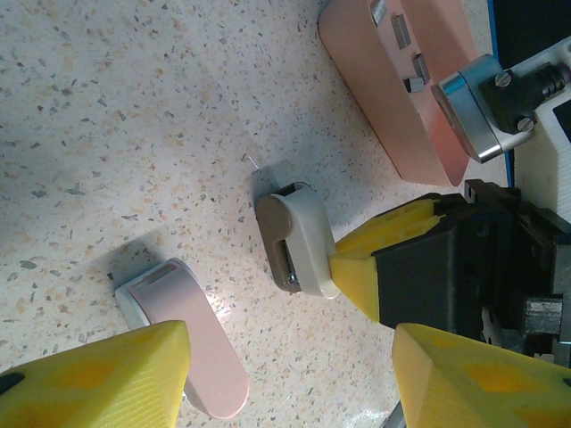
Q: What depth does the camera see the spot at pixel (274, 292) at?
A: ~21.0 centimeters.
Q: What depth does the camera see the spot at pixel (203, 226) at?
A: ~17.6 centimeters.
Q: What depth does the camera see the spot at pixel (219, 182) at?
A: ~18.2 centimeters.
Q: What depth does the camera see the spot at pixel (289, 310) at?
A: ~21.8 centimeters.
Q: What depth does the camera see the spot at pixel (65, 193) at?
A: ~13.4 centimeters.
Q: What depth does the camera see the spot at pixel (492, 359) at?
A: ~6.9 centimeters.
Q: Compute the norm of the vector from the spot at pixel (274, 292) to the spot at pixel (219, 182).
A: ~7.5 centimeters.
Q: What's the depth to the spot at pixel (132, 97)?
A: ~15.1 centimeters.
